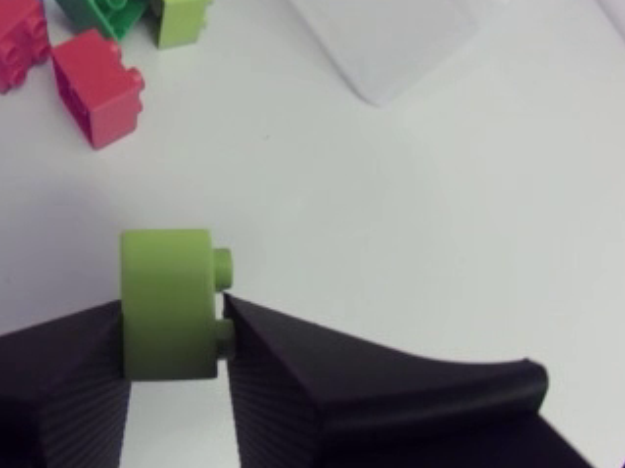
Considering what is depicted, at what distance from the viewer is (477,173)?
0.752 ft

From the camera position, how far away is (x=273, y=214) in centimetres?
17.5

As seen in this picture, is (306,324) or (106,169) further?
(106,169)

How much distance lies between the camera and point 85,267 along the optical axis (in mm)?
141

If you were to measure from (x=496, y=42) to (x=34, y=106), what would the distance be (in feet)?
0.958

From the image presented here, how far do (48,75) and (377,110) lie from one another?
152 mm

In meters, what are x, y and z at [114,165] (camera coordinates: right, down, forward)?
(-0.074, -0.026, 0.154)

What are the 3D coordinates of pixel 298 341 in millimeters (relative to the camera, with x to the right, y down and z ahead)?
(-2, 17, 72)

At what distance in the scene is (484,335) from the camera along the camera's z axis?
0.204m

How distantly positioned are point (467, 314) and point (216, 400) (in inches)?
4.77

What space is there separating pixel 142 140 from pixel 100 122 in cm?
2.6

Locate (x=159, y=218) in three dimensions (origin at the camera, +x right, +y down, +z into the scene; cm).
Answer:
(-5.6, -0.5, 15.6)

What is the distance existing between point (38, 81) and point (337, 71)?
0.139 metres

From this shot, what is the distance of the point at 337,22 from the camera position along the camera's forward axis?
21.8cm

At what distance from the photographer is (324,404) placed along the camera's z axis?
4.5 cm

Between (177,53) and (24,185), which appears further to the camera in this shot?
(177,53)

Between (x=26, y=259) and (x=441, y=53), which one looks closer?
(x=26, y=259)

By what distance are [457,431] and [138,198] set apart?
13.9 centimetres

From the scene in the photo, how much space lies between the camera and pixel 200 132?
172mm

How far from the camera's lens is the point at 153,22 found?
0.579 feet

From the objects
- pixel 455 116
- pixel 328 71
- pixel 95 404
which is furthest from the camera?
pixel 455 116

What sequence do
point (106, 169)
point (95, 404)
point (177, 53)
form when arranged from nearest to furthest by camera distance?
point (95, 404)
point (106, 169)
point (177, 53)

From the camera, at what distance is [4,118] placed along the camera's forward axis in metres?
0.139
